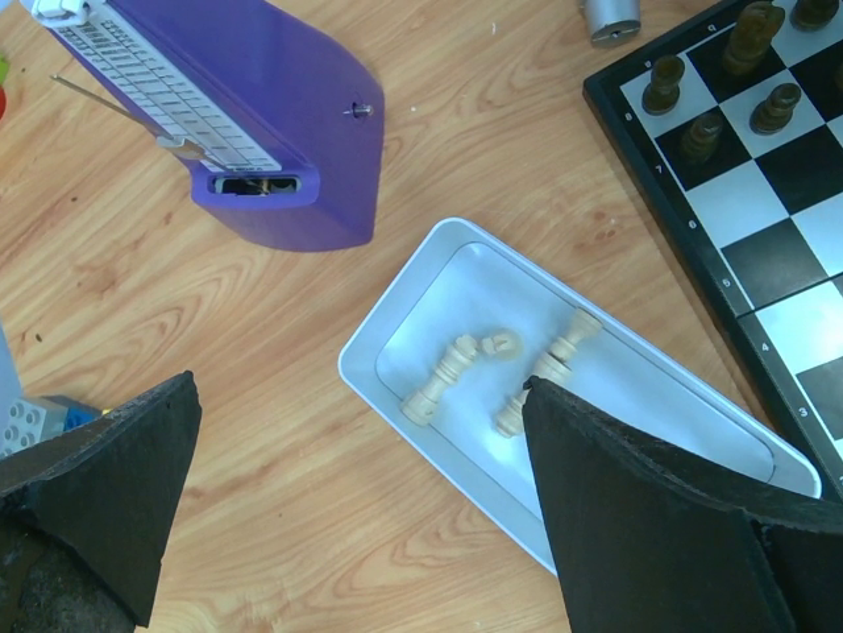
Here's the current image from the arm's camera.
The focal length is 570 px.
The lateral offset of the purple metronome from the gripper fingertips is 1.9 inches to the left.
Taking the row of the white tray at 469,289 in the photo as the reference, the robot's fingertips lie below it.
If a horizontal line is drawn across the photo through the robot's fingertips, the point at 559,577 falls below it.
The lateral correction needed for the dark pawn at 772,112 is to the right.
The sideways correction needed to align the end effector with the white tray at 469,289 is 2.3 inches to the right.
